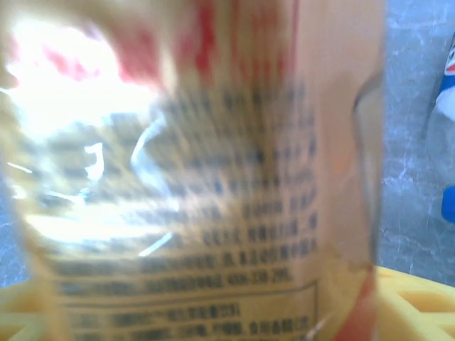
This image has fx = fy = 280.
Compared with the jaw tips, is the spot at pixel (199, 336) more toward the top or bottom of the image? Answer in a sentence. The spot at pixel (199, 336) is nearer the bottom of the image than the jaw tips.
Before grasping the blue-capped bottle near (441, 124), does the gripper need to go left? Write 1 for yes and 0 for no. 0
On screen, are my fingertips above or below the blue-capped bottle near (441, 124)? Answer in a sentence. In the frame, the fingertips are below the blue-capped bottle near (441, 124).
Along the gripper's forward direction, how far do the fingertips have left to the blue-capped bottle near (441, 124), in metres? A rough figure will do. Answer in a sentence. The blue-capped bottle near (441, 124) lies ahead of the gripper tips, along the gripper axis, by 0.16m.
